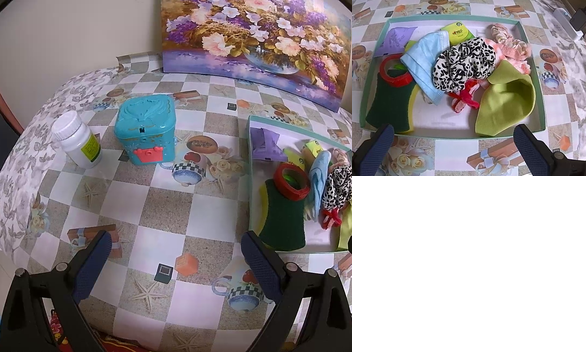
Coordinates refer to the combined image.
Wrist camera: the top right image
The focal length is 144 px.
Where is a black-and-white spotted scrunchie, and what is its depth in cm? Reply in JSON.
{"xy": [463, 64], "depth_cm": 17.9}
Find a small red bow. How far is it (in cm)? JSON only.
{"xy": [463, 99], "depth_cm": 20.8}
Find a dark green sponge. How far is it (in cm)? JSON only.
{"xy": [390, 101], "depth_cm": 19.7}
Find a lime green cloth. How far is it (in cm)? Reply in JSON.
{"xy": [506, 101], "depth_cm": 19.2}
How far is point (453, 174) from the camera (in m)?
0.185
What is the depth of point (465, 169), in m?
0.188
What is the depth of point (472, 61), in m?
0.189
